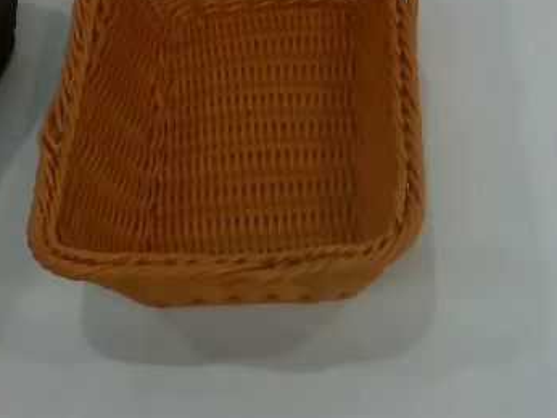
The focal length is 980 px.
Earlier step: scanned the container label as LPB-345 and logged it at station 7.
> From point (168, 124), how far is point (317, 309)? Answer in inches. Tell me briefly.
The 3D distance between point (168, 124) and point (317, 309) comes to 6.2 inches.
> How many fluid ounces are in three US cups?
Three US cups hold 24 US fluid ounces.
> What's the distance from my viewpoint to point (317, 309)? Answer in inches. Tell me briefly.
The distance from the camera to point (317, 309) is 20.8 inches.
> Are the camera and point (263, 230) more than 9 inches apart? Return a boolean.
True
> the depth at the brown basket @ (235, 90)? Answer in inches. Use a full sentence.
Relative to the camera, the brown basket @ (235, 90) sits at a depth of 24.0 inches.
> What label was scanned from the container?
LPB-345
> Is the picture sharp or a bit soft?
It's a bit soft, with fine detail slightly blurred.
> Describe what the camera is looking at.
An orange-brown woven basket with a braided rim sits on a plain white surface, and the part of it in view is empty. Its top end is cut off by the edge of the photo. A small part of something dark shows at the upper left edge.
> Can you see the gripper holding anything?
No, nothing visible
